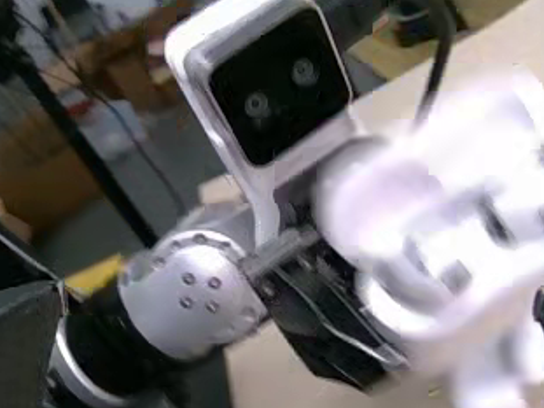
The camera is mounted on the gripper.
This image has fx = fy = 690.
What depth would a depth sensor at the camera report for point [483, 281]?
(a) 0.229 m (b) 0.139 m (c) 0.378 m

b

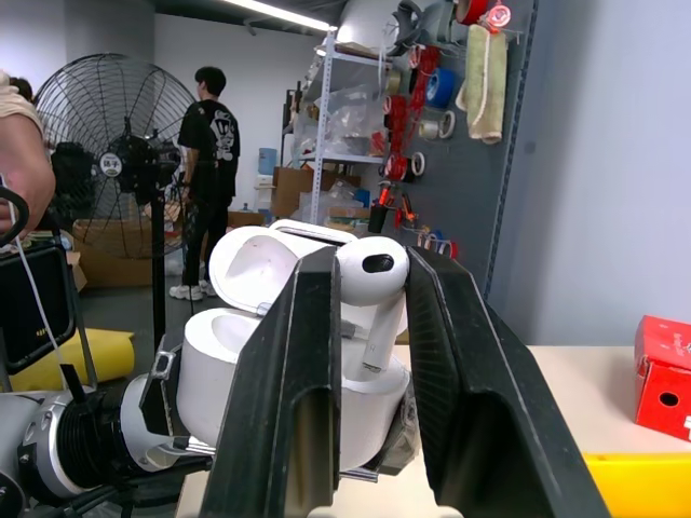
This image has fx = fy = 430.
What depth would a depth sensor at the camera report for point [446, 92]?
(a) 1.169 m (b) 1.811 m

a

